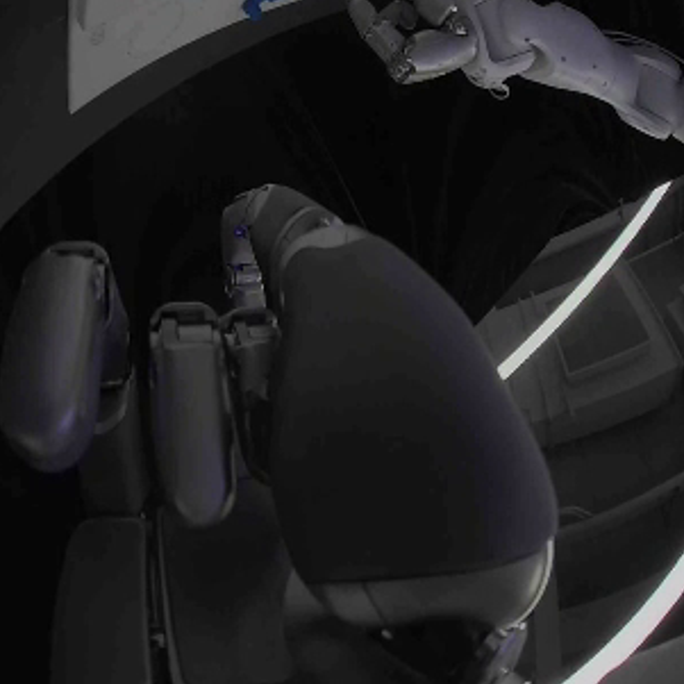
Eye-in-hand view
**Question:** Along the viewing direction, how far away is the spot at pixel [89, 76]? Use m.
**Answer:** 0.155 meters

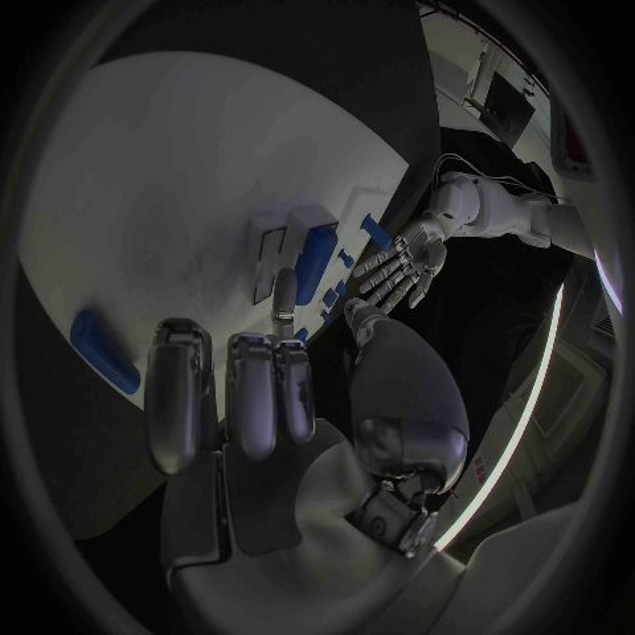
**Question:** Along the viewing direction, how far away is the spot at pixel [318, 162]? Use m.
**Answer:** 0.096 meters

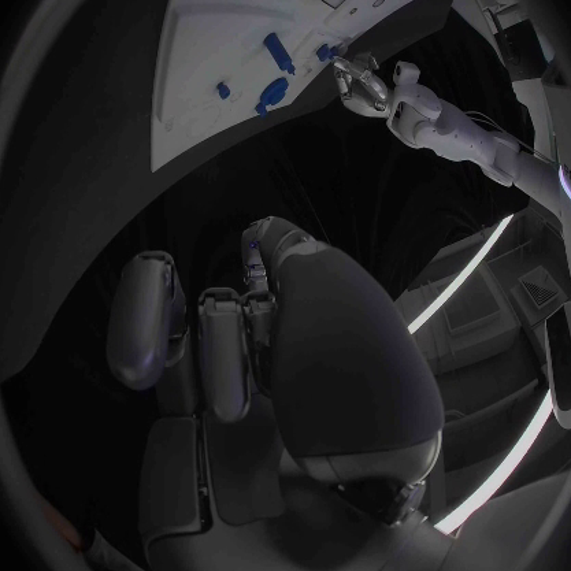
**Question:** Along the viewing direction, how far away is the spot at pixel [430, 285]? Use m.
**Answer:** 3.778 meters

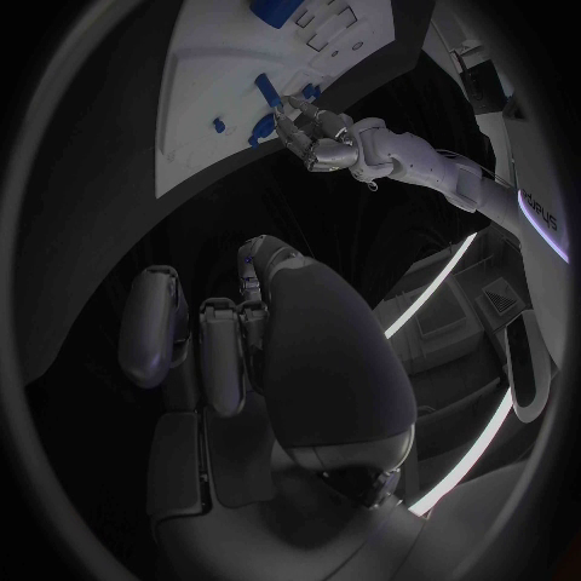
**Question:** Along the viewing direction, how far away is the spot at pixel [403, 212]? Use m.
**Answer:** 0.918 meters

